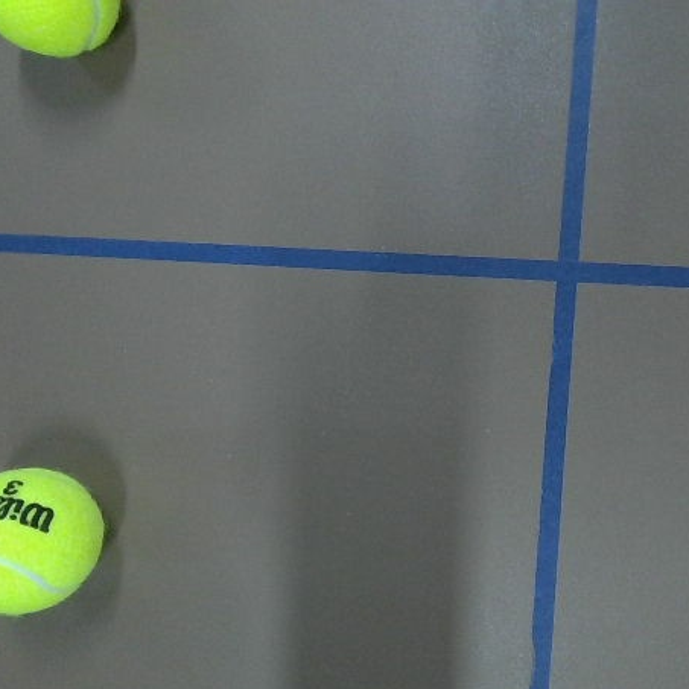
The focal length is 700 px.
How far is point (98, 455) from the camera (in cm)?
37.5
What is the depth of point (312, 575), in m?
0.361
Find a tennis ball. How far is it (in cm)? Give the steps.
Position in the image: (25, 533)
Edges: (25, 469), (25, 613)
Size in pixels = 613 − 469 = 144 px
Real size ≈ 6.6 cm
Depth = focal length × real size ÷ size in pixels = 700 × 6.6 ÷ 144 = 32.1 cm
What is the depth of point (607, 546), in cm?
34.5
